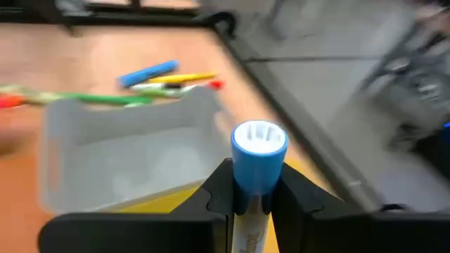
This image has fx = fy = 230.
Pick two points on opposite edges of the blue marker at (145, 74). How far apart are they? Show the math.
Real size ≈ 11.9 cm
Edges: (120, 83), (179, 63)
Size in pixels = √((179 - 120)² + (83 - 63)²) = 62 px
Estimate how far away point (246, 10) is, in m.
3.083
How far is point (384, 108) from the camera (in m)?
2.277
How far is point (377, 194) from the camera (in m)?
1.512
